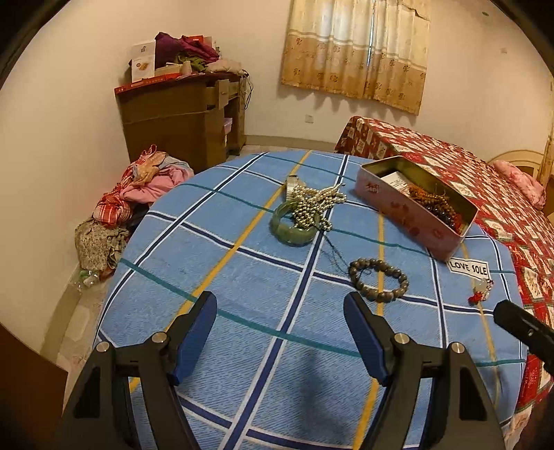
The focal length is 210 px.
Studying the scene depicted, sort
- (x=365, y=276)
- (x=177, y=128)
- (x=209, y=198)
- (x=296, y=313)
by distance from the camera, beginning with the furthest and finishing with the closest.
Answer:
(x=177, y=128) → (x=209, y=198) → (x=365, y=276) → (x=296, y=313)

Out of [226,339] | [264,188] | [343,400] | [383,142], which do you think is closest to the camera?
[343,400]

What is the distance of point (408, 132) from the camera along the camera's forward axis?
3.316ft

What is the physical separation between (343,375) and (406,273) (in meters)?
0.141

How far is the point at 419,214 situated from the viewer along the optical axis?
0.799 feet

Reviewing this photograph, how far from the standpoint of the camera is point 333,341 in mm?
149

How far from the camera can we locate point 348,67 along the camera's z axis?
1439 millimetres

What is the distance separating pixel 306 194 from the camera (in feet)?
0.967

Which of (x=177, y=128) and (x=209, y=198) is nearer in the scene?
(x=209, y=198)

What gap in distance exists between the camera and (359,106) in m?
1.765

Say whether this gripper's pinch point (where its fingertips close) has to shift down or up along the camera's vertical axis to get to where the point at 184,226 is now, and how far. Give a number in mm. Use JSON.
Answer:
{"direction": "up", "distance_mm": 49}

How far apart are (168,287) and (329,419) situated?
16.6cm

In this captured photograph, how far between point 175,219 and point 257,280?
0.426 ft

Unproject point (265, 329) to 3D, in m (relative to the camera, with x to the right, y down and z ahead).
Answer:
(-0.011, 0.069, 0.153)

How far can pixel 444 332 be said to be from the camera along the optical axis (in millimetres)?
151

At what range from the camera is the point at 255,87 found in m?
1.699

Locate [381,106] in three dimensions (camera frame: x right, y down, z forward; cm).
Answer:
(106.4, -138.1, 172.7)

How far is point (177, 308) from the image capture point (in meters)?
0.154

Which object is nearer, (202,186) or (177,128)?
(202,186)

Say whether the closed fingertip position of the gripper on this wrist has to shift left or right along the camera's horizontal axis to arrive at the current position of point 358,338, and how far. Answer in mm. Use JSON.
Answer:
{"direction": "right", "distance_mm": 38}

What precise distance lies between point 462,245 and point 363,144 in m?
0.938

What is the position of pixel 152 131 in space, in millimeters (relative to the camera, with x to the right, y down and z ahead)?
(-721, -612, 939)

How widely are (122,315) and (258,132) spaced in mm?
2259

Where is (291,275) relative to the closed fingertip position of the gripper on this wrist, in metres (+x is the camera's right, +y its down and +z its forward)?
(0.012, 0.000, 0.070)

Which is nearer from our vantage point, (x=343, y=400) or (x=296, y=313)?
(x=343, y=400)

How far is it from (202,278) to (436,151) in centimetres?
115.9

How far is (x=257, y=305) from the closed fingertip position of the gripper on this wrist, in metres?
0.048
